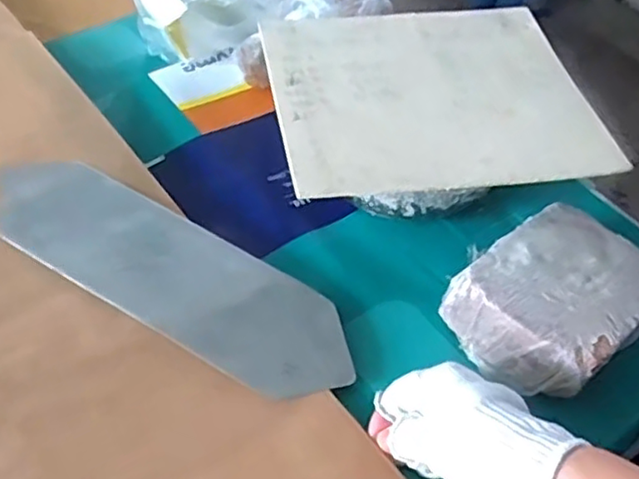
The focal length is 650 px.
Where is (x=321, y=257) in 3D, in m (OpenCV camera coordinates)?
(0.002, 0.016, 0.555)

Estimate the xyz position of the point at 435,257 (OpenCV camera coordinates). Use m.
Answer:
(0.100, 0.016, 0.573)

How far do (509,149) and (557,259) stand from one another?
102mm

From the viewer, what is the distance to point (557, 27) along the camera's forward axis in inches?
89.52

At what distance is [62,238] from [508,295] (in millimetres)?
349

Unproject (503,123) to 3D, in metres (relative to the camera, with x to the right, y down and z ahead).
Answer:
(0.159, -0.100, 0.574)

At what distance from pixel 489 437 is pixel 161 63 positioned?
541mm

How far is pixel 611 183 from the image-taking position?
1672 millimetres

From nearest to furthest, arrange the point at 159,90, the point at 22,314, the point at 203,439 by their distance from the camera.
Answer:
the point at 203,439
the point at 22,314
the point at 159,90

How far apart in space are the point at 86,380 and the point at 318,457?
17.0 cm

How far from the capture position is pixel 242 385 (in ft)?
1.514

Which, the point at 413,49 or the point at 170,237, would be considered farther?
the point at 413,49

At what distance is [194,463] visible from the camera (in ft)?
1.380

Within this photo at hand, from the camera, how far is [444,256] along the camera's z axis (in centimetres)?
57.5

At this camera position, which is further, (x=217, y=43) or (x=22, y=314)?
(x=217, y=43)

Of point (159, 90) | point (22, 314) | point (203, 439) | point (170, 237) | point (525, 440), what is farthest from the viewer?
point (159, 90)

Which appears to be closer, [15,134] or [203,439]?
[203,439]

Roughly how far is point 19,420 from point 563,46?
230.1 centimetres

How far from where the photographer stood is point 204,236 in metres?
0.542

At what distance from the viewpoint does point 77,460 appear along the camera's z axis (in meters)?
0.416

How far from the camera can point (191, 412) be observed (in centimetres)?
44.3

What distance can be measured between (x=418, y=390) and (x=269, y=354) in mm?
113

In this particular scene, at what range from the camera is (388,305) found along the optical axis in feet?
1.752
